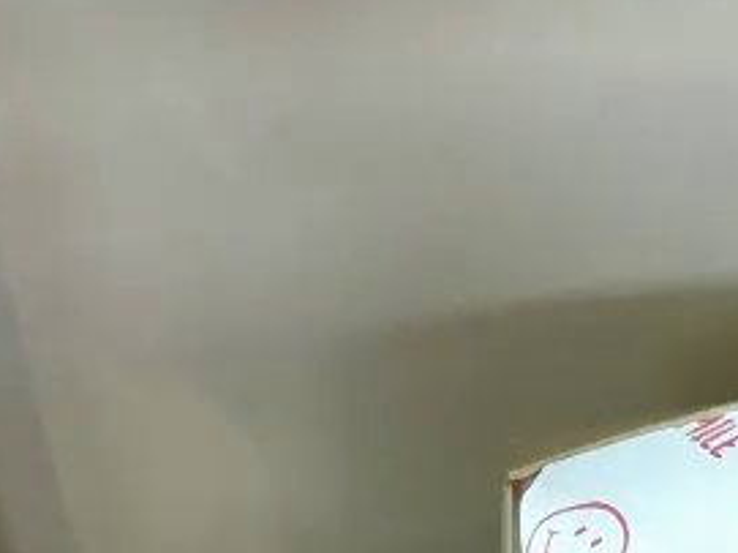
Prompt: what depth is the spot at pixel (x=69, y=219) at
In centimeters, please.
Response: about 18 cm

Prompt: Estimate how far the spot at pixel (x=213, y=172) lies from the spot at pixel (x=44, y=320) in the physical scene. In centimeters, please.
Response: about 4 cm

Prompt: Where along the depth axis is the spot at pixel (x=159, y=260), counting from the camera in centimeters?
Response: about 18 cm

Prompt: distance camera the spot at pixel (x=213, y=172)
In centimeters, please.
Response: about 18 cm

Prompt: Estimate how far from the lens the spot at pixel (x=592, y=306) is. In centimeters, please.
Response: about 18 cm

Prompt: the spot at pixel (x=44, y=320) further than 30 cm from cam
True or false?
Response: false

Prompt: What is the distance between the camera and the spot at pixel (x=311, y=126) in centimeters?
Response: about 18 cm

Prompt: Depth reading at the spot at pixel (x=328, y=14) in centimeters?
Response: about 17 cm

